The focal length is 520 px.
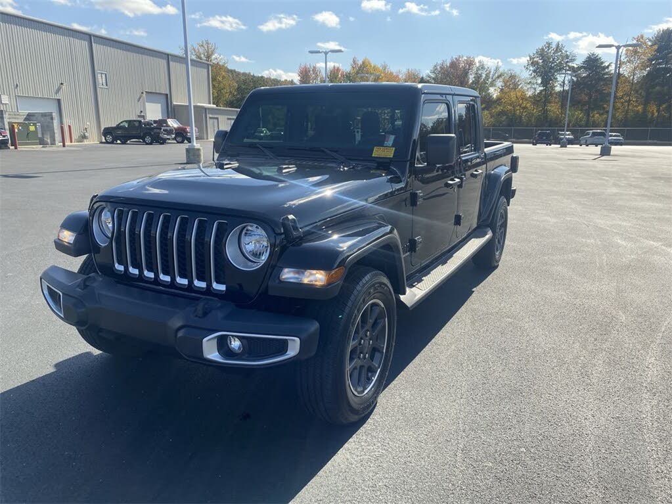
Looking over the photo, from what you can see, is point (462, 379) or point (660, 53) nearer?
point (462, 379)

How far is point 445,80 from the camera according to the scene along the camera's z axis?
78.9 meters

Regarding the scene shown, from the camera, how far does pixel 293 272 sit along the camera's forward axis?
258 centimetres

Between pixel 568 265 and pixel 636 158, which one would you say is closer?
pixel 568 265

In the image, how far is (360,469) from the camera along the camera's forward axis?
272cm

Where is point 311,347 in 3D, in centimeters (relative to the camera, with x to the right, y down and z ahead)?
(-12, 47, 256)

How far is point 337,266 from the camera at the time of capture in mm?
2602

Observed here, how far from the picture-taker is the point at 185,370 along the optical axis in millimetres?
3719

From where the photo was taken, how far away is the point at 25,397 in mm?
3310

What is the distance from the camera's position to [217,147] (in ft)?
15.3

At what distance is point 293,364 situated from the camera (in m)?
2.81

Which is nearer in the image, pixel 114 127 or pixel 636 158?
pixel 636 158

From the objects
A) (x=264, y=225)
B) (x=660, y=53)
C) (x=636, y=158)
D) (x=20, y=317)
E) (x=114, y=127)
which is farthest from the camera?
(x=660, y=53)

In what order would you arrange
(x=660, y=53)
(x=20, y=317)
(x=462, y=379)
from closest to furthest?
(x=462, y=379) → (x=20, y=317) → (x=660, y=53)

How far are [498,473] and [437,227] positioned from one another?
2201 mm

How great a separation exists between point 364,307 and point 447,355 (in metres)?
1.40

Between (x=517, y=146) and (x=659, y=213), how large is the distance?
135ft

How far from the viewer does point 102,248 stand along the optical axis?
3140mm

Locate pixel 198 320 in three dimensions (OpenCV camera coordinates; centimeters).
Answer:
(-66, 33, 253)

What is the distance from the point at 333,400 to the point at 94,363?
1995 millimetres

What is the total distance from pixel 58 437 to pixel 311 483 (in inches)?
57.8

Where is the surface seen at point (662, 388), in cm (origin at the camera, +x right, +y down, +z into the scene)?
(226, 94, 361)

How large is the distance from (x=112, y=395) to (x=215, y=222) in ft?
4.89
